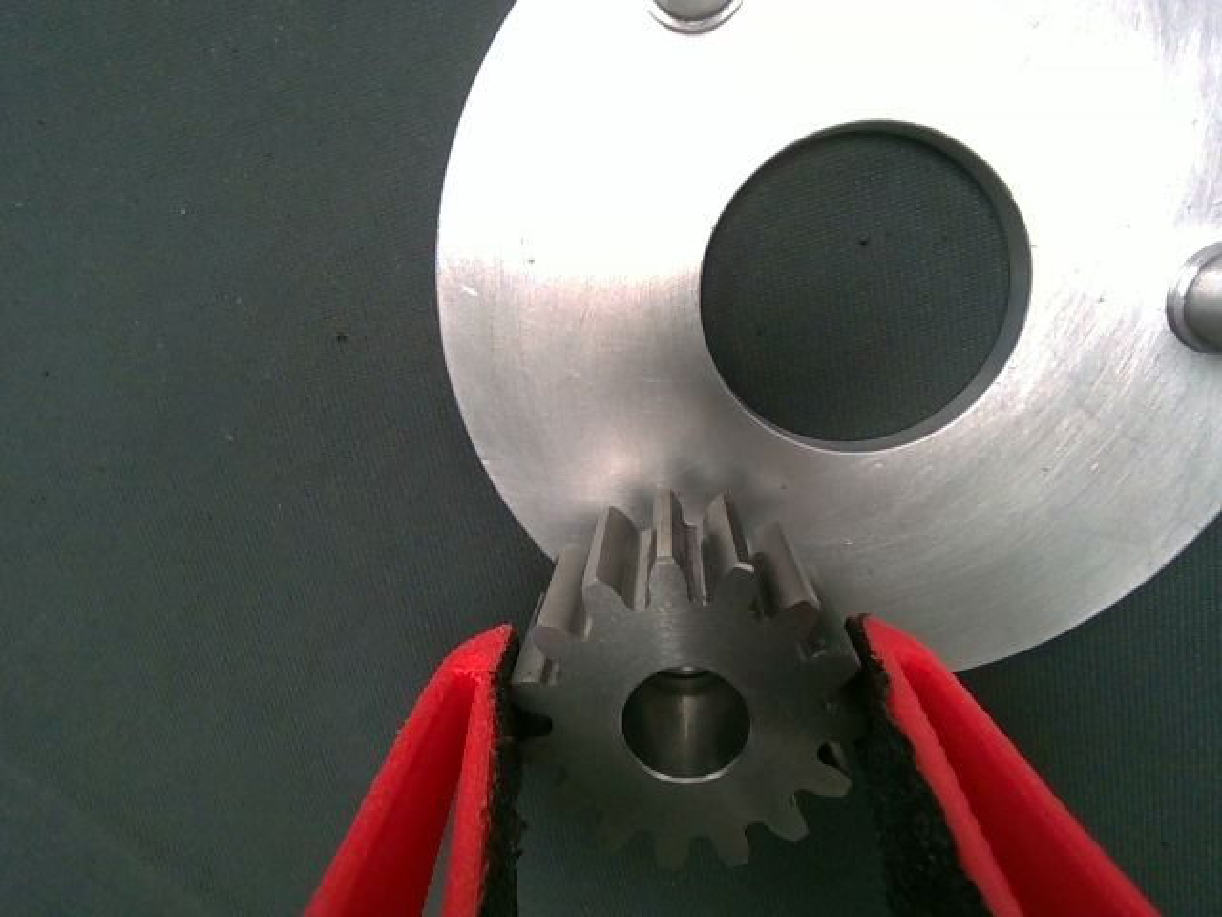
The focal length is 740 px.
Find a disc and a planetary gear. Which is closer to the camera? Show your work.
Disc: at (571, 383), depth ~ 12.2 cm
Planetary gear: at (684, 703), depth ~ 9.3 cm
Comparison: 9.3 < 12.2
Closer to the camera: planetary gear
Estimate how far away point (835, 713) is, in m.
0.084
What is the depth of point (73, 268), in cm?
13.3
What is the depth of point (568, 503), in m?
0.127
